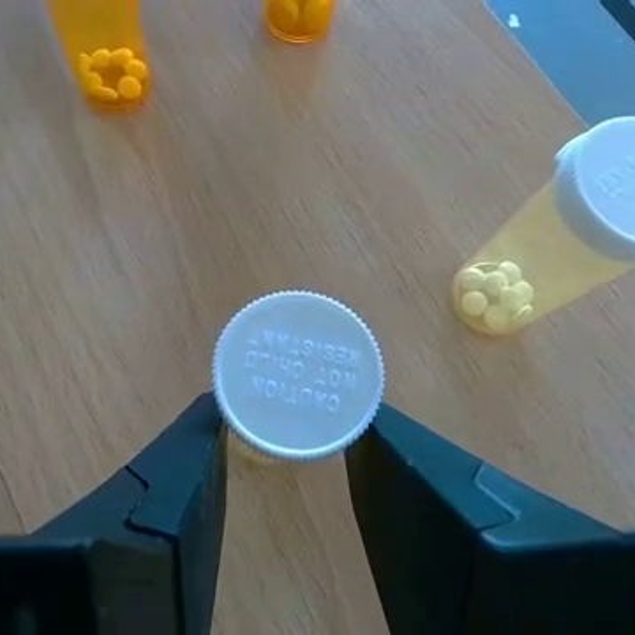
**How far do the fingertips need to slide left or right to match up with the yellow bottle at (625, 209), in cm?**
right by 5.5 cm

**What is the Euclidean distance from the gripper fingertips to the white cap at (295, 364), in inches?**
0.9 in

